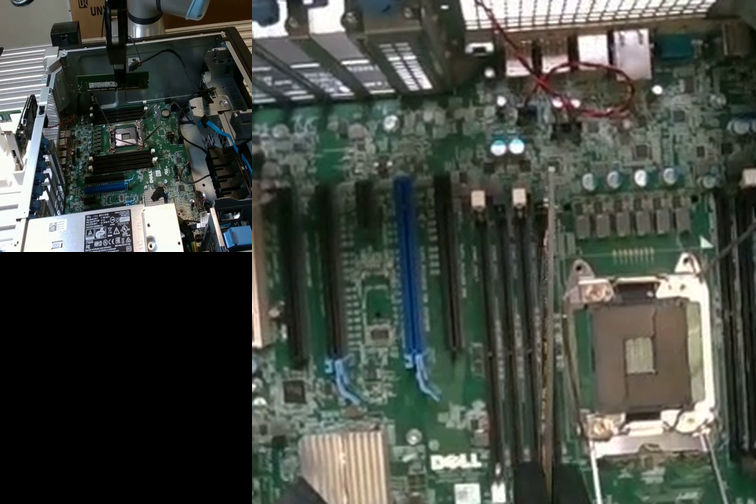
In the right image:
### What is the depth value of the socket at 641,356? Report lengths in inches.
13.4

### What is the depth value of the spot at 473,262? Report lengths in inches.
13.4

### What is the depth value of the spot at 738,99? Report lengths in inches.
13.3

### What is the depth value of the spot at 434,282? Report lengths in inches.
13.4

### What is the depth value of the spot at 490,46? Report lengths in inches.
12.3

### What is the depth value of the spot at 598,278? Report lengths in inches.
13.3

